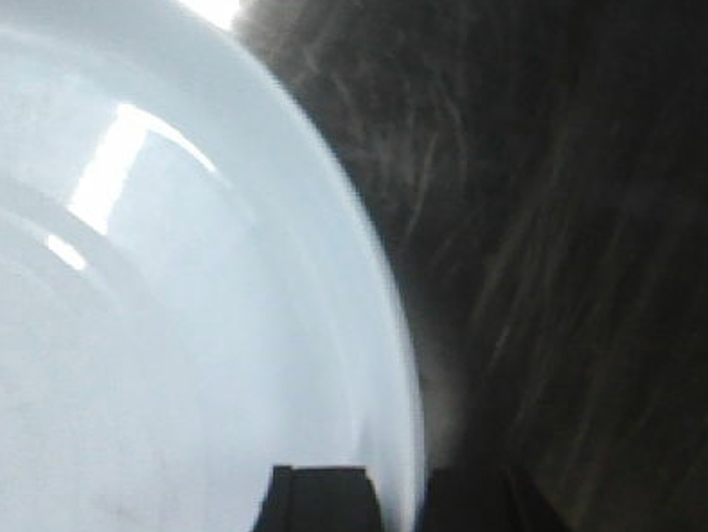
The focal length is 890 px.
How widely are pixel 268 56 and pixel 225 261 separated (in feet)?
0.14

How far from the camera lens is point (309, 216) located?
5.65 inches

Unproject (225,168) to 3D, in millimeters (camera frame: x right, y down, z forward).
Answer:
(-21, -16, 148)

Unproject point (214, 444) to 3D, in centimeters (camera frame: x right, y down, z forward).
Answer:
(-2.2, 2.8, 14.2)

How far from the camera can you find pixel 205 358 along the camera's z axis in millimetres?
145

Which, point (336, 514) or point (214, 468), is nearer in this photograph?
point (336, 514)

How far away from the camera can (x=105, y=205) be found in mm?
151

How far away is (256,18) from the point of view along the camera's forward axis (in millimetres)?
162

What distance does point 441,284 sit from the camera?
0.15m

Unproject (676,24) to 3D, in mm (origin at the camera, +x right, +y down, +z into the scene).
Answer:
(55, -41, 151)

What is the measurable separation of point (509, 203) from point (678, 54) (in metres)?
0.04

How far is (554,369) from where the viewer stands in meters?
0.14

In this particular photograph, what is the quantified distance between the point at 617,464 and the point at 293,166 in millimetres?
70

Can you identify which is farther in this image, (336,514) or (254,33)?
(254,33)

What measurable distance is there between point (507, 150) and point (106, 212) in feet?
0.22

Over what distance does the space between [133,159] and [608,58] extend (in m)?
0.08

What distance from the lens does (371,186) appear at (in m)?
0.15

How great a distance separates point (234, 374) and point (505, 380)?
1.72 inches

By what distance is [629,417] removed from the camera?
5.40 inches

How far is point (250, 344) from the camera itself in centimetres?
14.4

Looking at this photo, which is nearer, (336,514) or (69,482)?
(336,514)
